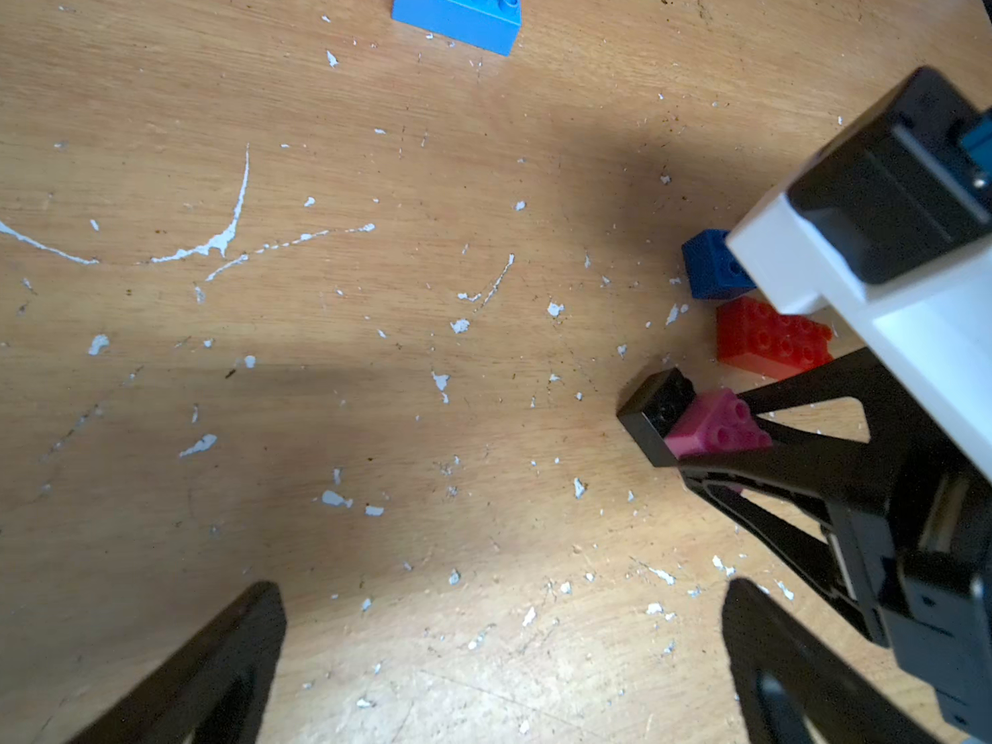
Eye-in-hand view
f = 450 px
In the image, the sideways direction away from the pink brick located at (716, 426) for the gripper is left.
The gripper is, relative to the lego located at (774, 345) in this image, on the left.
The lego located at (774, 345) is the target; the vertical direction the blue brick located at (470, 9) needs to travel in the image is down.
In the photo, the pink brick located at (716, 426) appears, relative to the blue brick located at (470, 9), more to the right.
Sliding the pink brick located at (716, 426) over to the blue brick located at (470, 9) would move it in the image in this vertical direction: up.
